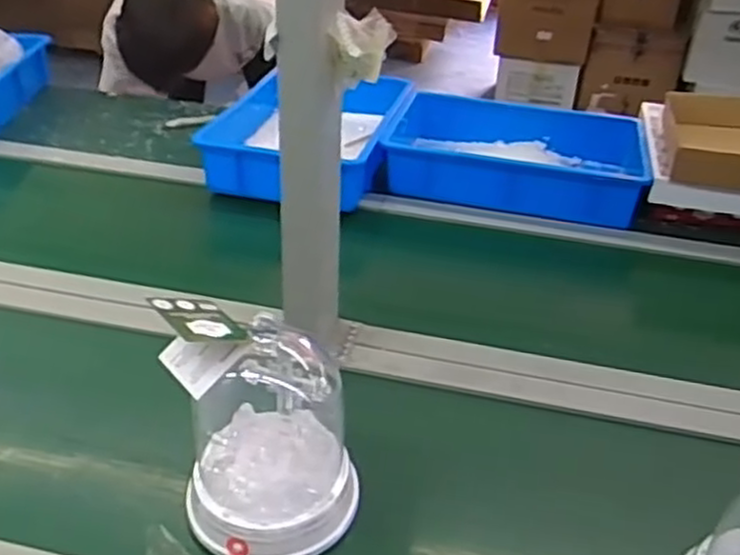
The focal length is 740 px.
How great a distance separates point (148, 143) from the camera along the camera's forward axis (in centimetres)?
135.1

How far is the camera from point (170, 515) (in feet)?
2.25

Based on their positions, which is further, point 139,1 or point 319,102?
point 139,1

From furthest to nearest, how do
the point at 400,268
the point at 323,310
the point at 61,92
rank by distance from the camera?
1. the point at 61,92
2. the point at 400,268
3. the point at 323,310

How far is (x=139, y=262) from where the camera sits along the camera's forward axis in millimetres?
1498

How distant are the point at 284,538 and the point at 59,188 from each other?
3.649ft

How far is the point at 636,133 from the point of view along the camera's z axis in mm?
1269

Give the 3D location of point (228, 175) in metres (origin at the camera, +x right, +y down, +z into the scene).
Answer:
(-0.223, -0.160, 1.166)

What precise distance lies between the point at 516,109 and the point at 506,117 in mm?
23

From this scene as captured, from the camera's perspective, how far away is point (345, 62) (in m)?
0.72

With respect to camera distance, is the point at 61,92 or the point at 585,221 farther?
the point at 61,92

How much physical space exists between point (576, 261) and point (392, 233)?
0.31 meters

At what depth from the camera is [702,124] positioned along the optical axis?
118.8cm

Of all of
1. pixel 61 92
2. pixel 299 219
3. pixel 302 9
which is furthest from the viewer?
pixel 61 92

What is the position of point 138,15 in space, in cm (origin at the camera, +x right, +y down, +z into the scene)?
(-50.5, -57.2, 162.6)

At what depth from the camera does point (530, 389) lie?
2.743 ft

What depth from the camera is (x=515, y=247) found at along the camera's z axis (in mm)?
1233

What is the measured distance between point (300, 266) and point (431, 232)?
0.50m

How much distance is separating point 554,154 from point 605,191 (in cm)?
23.4

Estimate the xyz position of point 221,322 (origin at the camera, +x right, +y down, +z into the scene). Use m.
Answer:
(-0.118, 0.036, 0.591)

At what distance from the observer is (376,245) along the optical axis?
1247mm

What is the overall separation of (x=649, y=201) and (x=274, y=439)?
713 millimetres

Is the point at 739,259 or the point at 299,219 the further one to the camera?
the point at 739,259
